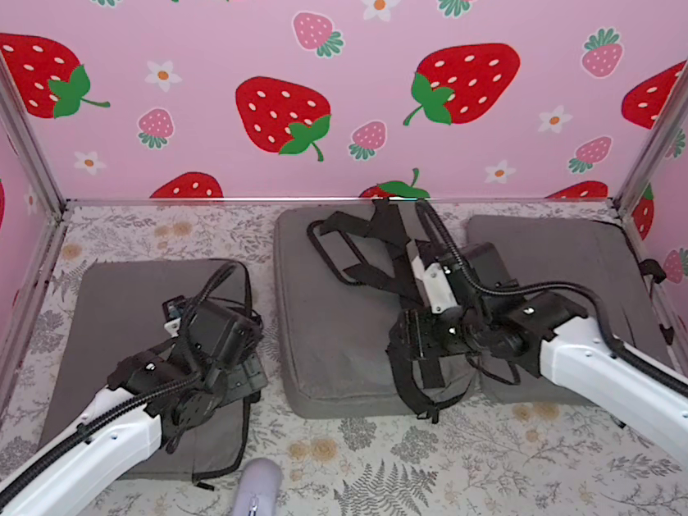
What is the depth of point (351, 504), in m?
0.857
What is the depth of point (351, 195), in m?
1.282
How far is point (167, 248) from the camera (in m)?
1.165
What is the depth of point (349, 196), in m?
1.291
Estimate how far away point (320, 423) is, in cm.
94.1
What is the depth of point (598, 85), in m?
1.067
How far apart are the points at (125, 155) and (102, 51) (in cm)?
22.7
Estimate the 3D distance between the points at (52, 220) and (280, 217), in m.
0.508
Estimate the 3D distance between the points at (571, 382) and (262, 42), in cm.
72.4
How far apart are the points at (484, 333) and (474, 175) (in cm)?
64.7
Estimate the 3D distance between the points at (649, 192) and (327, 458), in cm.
85.3
